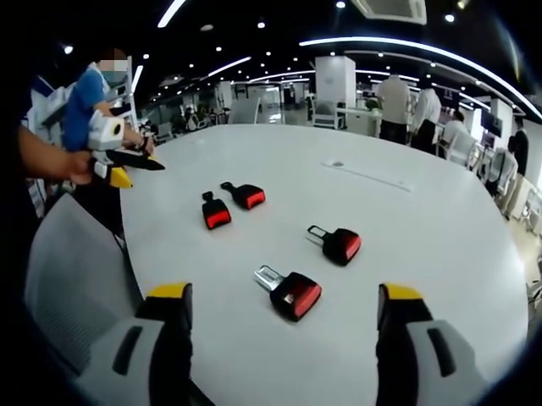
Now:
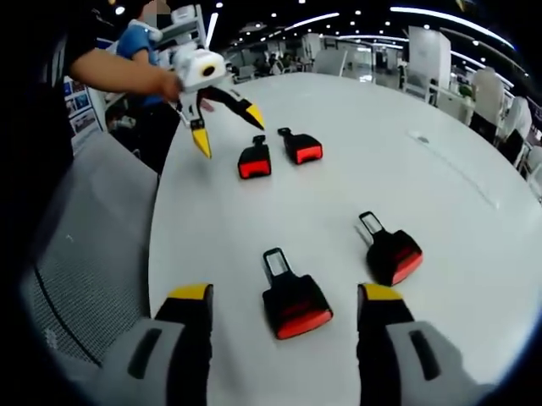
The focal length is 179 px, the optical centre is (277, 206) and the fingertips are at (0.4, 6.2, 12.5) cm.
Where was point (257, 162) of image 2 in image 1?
[219, 213]
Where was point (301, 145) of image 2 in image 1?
[247, 194]
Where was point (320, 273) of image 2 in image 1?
[298, 271]
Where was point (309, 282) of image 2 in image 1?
[296, 275]
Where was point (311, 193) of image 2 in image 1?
[267, 226]
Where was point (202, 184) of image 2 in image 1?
[175, 239]
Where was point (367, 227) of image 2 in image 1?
[316, 235]
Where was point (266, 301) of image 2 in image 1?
[271, 300]
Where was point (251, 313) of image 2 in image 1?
[262, 313]
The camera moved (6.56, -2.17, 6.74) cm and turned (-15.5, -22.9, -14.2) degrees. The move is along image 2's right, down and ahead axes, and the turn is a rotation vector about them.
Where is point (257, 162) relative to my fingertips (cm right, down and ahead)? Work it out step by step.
Same point in image 1: (219, 213)
Lens distortion: small
Corrected for the turn = (219, 213) rotated by (15.5, 22.9, 14.2) degrees = (298, 159)
Disparity in x = 298 − 257 = 41 px
Pixels from centre = 298 − 277 = 21 px
Depth = (focal length × move right − pixels from centre × move ahead) ÷ disparity = (179 × 6.56 − 21 × 6.74) ÷ 41 = (1174.24 − 141.54) ÷ 41 = 1032.7 ÷ 41 = 25.2 cm
Right of the camera ≈ -2.9 cm
Down from the camera ≈ -6.3 cm
From the fingertips = (right, down, depth) − fingertips = (-2.9, -6.3, 25.2) − (0.4, 6.2, 12.5) = (-3.3, -12.5, 12.7) cm
Between the fingers? no
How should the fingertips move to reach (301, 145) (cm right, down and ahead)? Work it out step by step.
Same point in image 1: (247, 194)
Lens distortion: small
Corrected for the turn = (247, 194) rotated by (15.5, 22.9, 14.2) degrees = (330, 144)
Disparity in x = 330 − 301 = 29 px
Pixels from centre = 330 − 277 = 53 px
Depth = (focal length × move right − pixels from centre × move ahead) ÷ disparity = (179 × 6.56 − 53 × 6.74) ÷ 29 = (1174.24 − 357.22) ÷ 29 = 817.02 ÷ 29 = 28.2 cm
Right of the camera ≈ 3.8 cm
Down from the camera ≈ -10.0 cm
From the fingertips = (right, down, depth) − fingertips = (3.8, -10.0, 28.2) − (0.4, 6.2, 12.5) = (3.4, -16.2, 15.7) cm
Between the fingers? no
